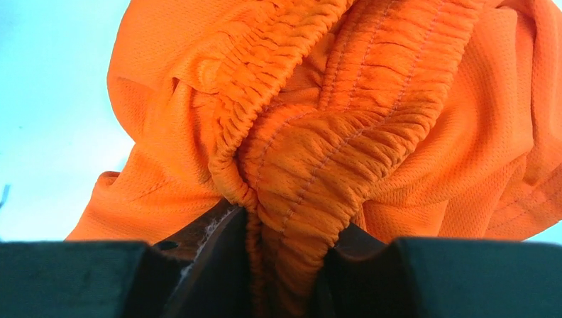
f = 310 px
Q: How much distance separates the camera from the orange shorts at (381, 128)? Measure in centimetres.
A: 9.7 cm
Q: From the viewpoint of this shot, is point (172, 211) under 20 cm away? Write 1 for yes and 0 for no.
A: 1
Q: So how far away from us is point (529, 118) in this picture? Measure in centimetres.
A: 13.9 cm
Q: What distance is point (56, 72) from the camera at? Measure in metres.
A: 0.159 m
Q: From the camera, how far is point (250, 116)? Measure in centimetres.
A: 9.8 cm
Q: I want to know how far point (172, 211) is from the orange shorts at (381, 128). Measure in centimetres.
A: 9.0 cm
